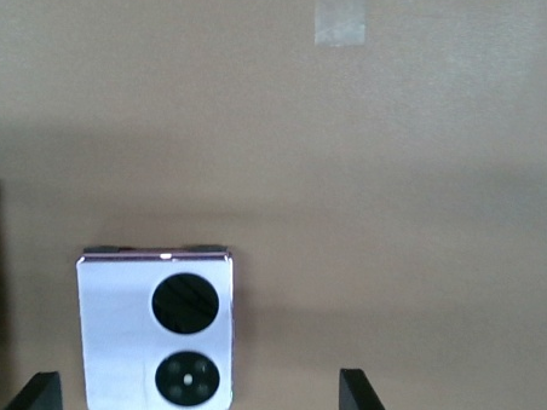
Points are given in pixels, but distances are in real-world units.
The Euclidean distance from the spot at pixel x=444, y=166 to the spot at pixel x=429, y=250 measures 4.4 cm.
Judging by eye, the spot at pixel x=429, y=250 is 24.8 cm from the camera.
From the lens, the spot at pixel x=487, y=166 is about 24.3 cm away.
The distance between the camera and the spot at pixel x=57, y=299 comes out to 23.1 cm.
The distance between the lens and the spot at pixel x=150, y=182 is 22.4 cm.
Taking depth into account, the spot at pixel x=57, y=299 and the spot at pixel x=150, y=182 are 7.9 cm apart.
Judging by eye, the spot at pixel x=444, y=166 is 24.0 cm from the camera.
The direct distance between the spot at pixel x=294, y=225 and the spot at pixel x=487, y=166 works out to 10.1 cm.
